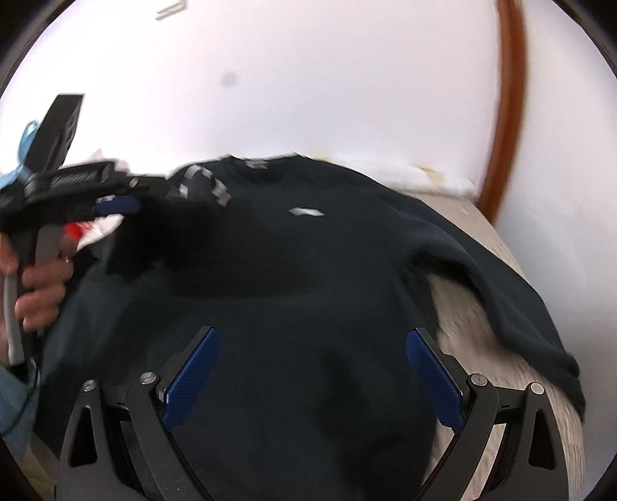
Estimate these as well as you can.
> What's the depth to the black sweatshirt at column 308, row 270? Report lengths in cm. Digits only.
29.0
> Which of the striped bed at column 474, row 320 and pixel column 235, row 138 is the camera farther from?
pixel column 235, row 138
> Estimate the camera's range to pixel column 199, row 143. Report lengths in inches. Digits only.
19.4
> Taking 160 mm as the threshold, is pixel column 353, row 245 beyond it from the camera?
Yes.
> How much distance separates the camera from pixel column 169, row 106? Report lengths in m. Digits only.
0.421
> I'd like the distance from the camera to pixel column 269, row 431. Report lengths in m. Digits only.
0.145
